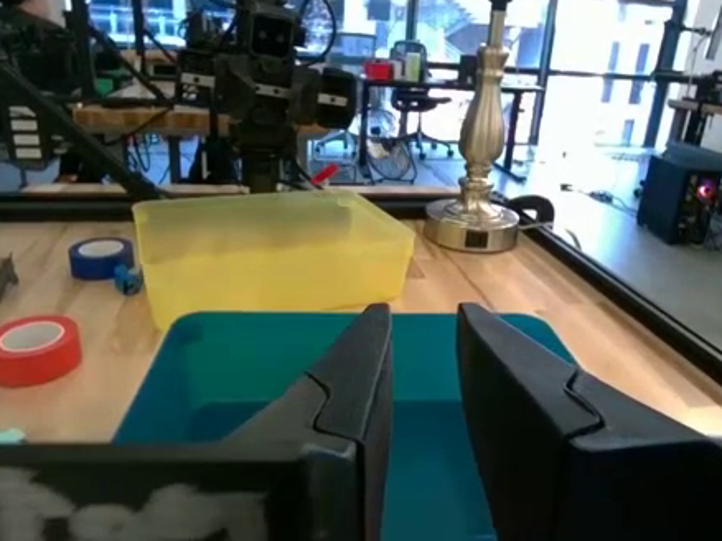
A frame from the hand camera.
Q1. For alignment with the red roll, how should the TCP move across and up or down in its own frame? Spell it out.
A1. Left: ten inches and down: six inches.

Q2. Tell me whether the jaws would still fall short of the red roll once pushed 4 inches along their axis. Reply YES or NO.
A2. YES.

